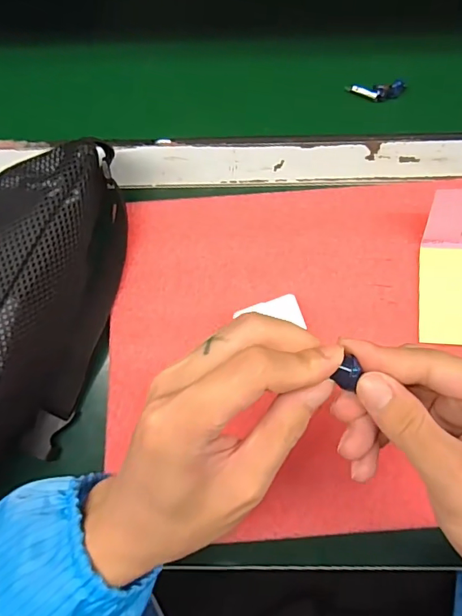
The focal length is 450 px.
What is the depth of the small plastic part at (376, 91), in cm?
42.0
